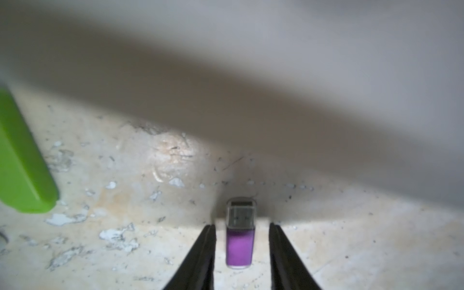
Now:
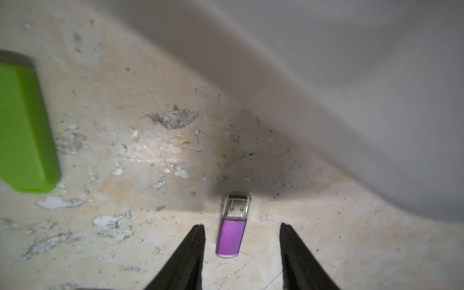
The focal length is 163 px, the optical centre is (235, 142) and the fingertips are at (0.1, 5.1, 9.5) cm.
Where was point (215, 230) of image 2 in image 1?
[223, 239]
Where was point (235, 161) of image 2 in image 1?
[233, 163]
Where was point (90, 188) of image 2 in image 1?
[89, 203]
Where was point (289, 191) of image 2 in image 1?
[303, 192]
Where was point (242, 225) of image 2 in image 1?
[251, 233]
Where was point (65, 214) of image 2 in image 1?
[72, 229]
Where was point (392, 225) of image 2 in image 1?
[447, 224]
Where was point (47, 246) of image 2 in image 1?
[65, 259]
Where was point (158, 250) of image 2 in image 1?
[167, 260]
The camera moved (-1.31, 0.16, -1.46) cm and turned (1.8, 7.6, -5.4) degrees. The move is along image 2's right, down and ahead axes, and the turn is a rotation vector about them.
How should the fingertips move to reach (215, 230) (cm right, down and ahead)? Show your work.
Same point in image 1: (223, 239)
Lens distortion: small
Without the rotation = (223, 239) rotated by (-1.8, -7.6, 5.4) degrees = (191, 246)
Shift in x = 191 - 215 = -24 px
Pixels from centre = 191 - 235 = -44 px
Depth = (focal length * move right - pixels from centre * move ahead) / shift = (163 * (-1.31) - (-44) * (-1.46)) / (-24) = (-213.53 - 64.24) / (-24) = -277.77 / (-24) = 11.6 cm
Right of the camera: about -1.5 cm
Down from the camera: about 5.9 cm
From the fingertips = (right, down, depth) - fingertips = (-1.5, 5.9, 11.6) - (0.1, 5.1, 9.5) = (-1.6, 0.8, 2.1) cm
Between the fingers? maybe
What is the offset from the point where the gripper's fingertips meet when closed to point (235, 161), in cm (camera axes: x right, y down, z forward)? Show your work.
Same point in image 1: (233, 163)
Lens distortion: small
Without the rotation = (233, 163) rotated by (-1.8, -7.6, 5.4) degrees = (209, 167)
Shift in x = 209 - 235 = -26 px
Pixels from centre = 209 - 235 = -26 px
Depth = (focal length * move right - pixels from centre * move ahead) / shift = (163 * (-1.31) - (-26) * (-1.46)) / (-26) = (-213.53 - 37.96) / (-26) = -251.49 / (-26) = 9.7 cm
Right of the camera = (x - centre x) * depth / focal length = (235 - 235) * 9.7 / 163 = 0.0 cm
Down from the camera = (y - centre y) * depth / focal length = (161 - 142) * 9.7 / 163 = 1.1 cm
From the fingertips = (right, down, depth) - fingertips = (0.0, 1.1, 9.7) - (0.1, 5.1, 9.5) = (-0.1, -4.0, 0.2) cm
Between the fingers? no
